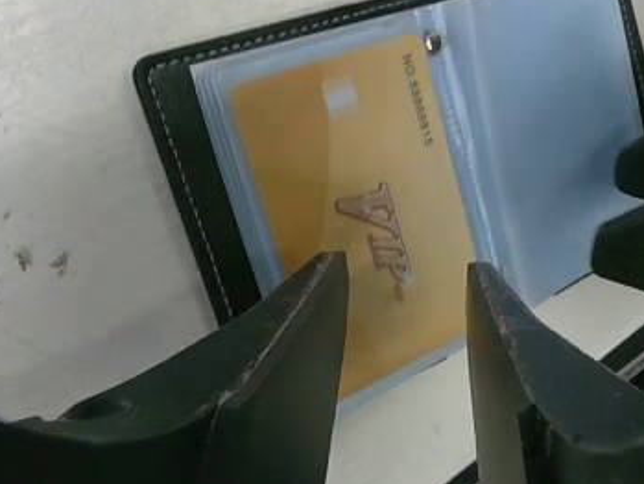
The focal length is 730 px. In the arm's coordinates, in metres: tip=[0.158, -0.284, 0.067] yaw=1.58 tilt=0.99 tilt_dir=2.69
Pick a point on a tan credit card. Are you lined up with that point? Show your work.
Tan credit card: pixel (344, 132)
Where the gripper would land if it went straight down: (321, 254)
Error right in the image: about 0.005 m
Error up in the image: about 0.031 m
Image right, in the arm's axes = (cos(yaw), sin(yaw)) = (cos(1.58), sin(1.58)) = (-0.009, 1.000)
Image up, in the arm's axes = (-sin(yaw), cos(yaw)) = (-1.000, -0.009)
Move = error right * image right + error up * image up = 0.005 * (-0.009, 1.000) + 0.031 * (-1.000, -0.009) = (-0.031, 0.005) m
Target = tip + move = (0.158, -0.284) + (-0.031, 0.005) = (0.127, -0.279) m
Length of the move = sqrt((-0.031)^2 + 0.005^2) = 0.031 m
Lined up (within 0.02 m)? 0.031 >= 0.02, so no
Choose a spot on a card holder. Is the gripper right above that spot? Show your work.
Card holder: pixel (528, 45)
Where the gripper would land if it went straight down: (321, 254)
Error right in the image: about 0.068 m
Error up in the image: about 0.058 m
Image right, in the arm's axes = (cos(yaw), sin(yaw)) = (cos(1.58), sin(1.58)) = (-0.009, 1.000)
Image up, in the arm's axes = (-sin(yaw), cos(yaw)) = (-1.000, -0.009)
Move = error right * image right + error up * image up = 0.068 * (-0.009, 1.000) + 0.058 * (-1.000, -0.009) = (-0.059, 0.067) m
Target = tip + move = (0.158, -0.284) + (-0.059, 0.067) = (0.099, -0.217) m
Length of the move = sqrt((-0.059)^2 + 0.067^2) = 0.089 m
Lined up (within 0.02 m)? 0.089 >= 0.02, so no
